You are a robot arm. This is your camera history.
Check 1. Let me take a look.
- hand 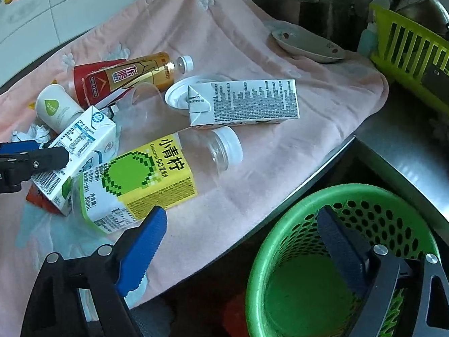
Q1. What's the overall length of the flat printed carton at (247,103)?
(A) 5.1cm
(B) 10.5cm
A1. (B) 10.5cm

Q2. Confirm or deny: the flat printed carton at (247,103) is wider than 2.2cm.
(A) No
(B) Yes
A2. (B) Yes

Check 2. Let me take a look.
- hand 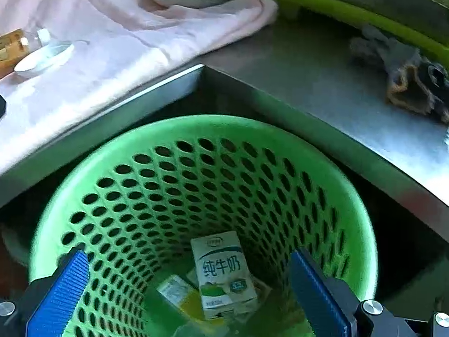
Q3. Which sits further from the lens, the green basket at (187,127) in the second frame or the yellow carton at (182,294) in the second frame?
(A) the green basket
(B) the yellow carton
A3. (B) the yellow carton

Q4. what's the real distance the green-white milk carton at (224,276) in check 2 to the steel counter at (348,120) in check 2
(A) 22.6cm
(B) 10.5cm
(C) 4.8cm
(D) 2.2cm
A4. (A) 22.6cm

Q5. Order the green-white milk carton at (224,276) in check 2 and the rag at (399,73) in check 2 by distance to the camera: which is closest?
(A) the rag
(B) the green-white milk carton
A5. (A) the rag

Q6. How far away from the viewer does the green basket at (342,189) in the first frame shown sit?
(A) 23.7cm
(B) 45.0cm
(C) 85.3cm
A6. (A) 23.7cm

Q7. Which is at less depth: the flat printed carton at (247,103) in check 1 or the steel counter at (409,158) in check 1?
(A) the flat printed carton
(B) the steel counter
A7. (A) the flat printed carton

